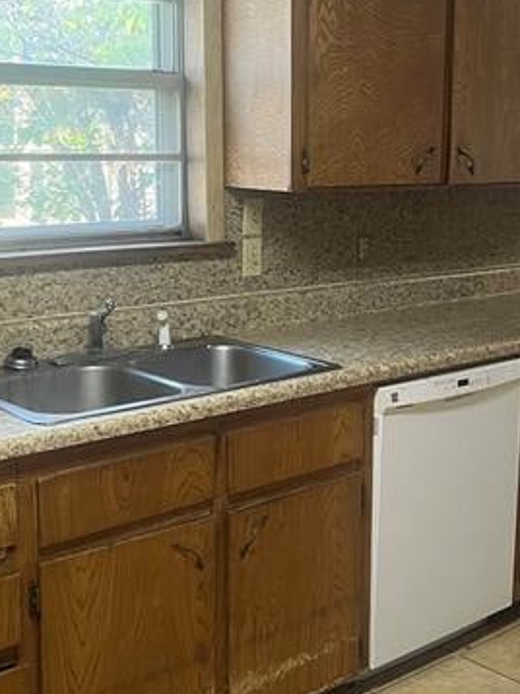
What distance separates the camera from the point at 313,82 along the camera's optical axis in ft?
9.18

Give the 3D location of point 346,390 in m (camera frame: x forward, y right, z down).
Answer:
(2.59, 0.21, 0.10)

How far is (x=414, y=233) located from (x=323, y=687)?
1.49 meters

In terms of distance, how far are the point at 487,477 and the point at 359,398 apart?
0.56 m

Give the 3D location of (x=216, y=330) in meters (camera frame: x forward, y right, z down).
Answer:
(3.01, -0.12, -0.05)

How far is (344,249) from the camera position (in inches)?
131

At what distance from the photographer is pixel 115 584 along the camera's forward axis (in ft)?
7.43

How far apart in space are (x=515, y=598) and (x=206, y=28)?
1.85 m

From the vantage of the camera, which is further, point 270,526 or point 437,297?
point 437,297

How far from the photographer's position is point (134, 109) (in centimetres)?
297

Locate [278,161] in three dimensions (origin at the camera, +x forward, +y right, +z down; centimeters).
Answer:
(284, 5, -49)

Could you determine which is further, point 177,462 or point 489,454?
point 489,454

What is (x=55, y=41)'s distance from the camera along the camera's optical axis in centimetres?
278

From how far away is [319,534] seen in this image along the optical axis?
2613mm

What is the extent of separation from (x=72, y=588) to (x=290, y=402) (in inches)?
24.5

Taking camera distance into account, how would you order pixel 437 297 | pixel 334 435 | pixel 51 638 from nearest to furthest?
pixel 51 638, pixel 334 435, pixel 437 297

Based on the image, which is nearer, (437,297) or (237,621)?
(237,621)

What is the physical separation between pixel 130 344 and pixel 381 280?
935 mm

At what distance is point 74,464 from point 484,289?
1.97 m

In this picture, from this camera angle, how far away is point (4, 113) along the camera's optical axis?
273 centimetres

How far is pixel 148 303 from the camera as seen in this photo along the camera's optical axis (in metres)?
2.93

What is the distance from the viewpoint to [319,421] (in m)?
2.55

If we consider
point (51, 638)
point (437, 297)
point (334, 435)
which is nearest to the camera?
point (51, 638)
